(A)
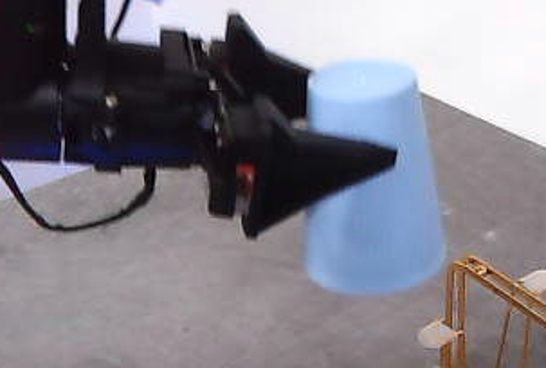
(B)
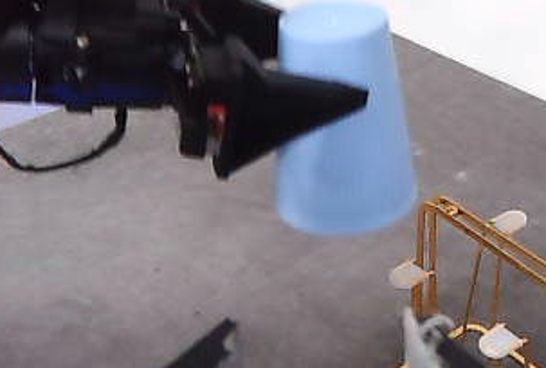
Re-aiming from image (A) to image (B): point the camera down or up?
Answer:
down
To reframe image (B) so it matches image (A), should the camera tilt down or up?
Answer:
up
